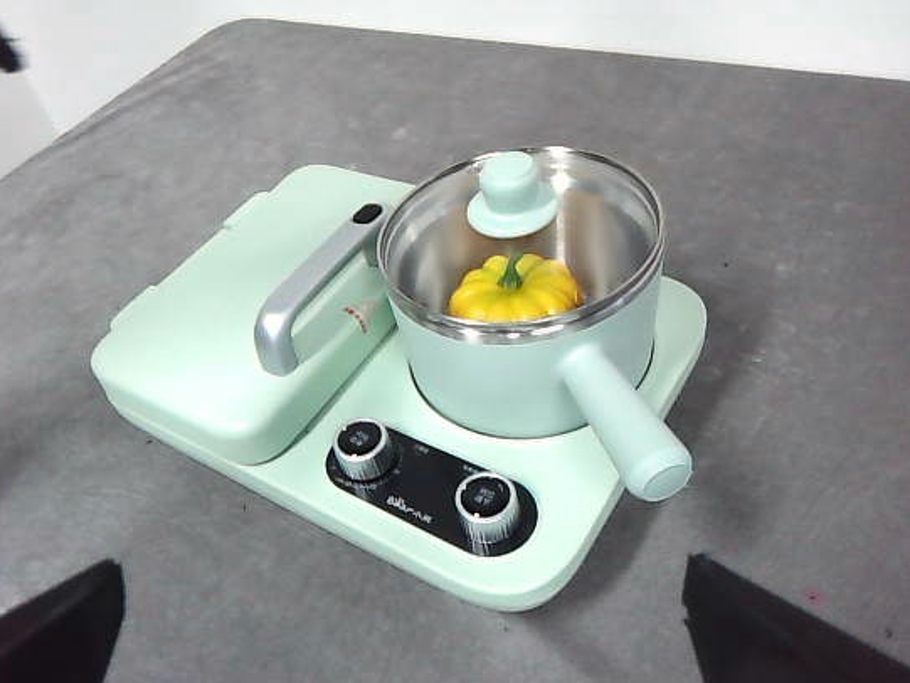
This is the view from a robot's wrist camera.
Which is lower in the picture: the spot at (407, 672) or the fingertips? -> The spot at (407, 672).
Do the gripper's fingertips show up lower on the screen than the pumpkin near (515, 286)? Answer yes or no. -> Yes.
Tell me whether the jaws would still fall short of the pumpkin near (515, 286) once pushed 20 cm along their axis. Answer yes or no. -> Yes.
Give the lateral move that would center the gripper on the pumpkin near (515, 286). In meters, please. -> Right 0.067 m.
